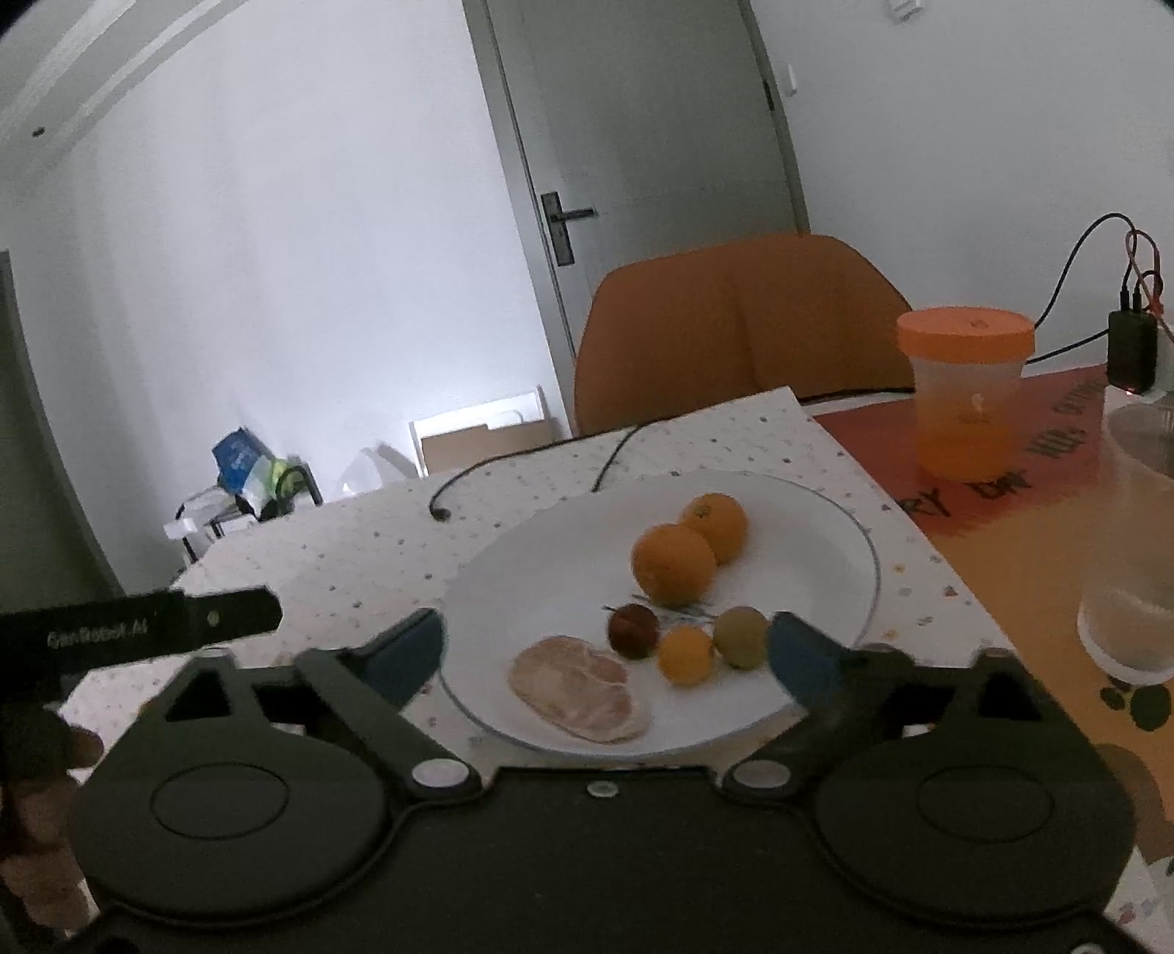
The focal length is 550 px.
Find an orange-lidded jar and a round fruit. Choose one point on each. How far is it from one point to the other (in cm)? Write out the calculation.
Orange-lidded jar: at (968, 356), depth ≈ 26.8 cm
Round fruit: at (674, 568), depth ≈ 25.4 cm
Difference across the image ≈ 21.7 cm
Depth difference = 26.8 - 25.4 = 1.4 cm
Distance = √(difference across the image² + depth difference²) = √(21.7² + 1.4²) = 21.7 cm
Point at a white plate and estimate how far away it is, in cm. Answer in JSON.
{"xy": [552, 574], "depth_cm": 29.8}
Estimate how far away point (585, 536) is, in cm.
31.7
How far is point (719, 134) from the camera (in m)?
1.380
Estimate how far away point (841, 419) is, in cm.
45.9
